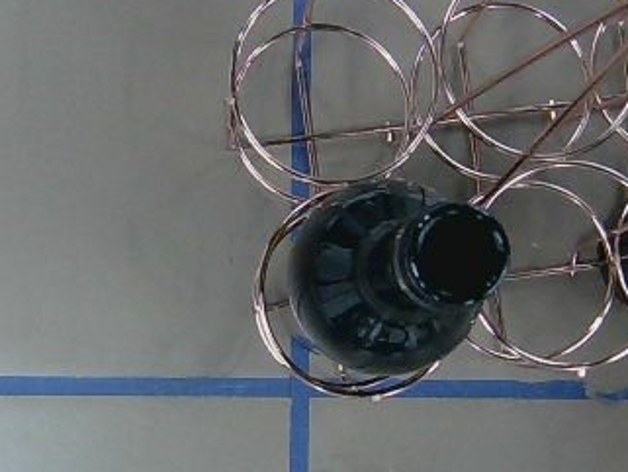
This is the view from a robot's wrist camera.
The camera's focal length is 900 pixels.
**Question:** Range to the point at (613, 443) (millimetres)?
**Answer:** 486 mm

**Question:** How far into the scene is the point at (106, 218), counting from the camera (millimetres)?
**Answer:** 478 mm

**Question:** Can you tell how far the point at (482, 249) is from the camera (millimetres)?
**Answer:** 235 mm

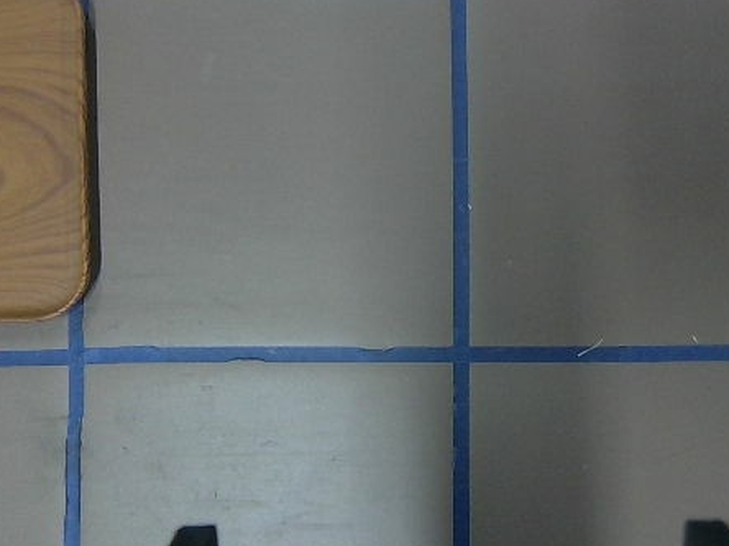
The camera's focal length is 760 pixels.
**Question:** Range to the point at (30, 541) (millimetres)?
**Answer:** 483 mm

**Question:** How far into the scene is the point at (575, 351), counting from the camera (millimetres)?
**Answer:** 469 mm

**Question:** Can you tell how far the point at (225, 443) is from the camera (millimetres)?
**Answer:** 478 mm

